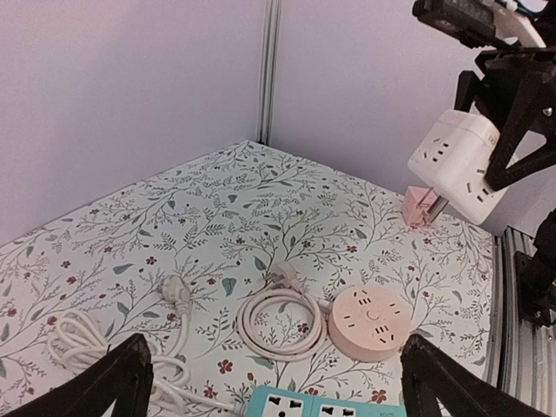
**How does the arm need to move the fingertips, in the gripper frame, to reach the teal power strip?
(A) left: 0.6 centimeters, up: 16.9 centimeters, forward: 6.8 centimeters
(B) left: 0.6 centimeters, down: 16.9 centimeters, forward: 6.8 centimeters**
(B) left: 0.6 centimeters, down: 16.9 centimeters, forward: 6.8 centimeters

